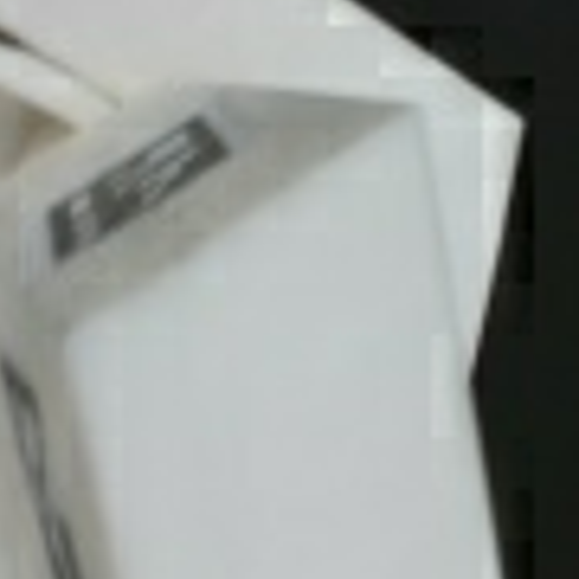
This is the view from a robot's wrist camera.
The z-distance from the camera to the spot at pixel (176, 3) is 0.154 meters.
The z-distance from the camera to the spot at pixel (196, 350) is 0.098 meters.
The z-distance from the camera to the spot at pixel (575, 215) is 0.205 meters.
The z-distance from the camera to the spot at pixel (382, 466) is 0.103 meters.
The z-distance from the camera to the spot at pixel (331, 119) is 0.110 meters.
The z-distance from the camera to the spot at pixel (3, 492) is 0.181 meters.
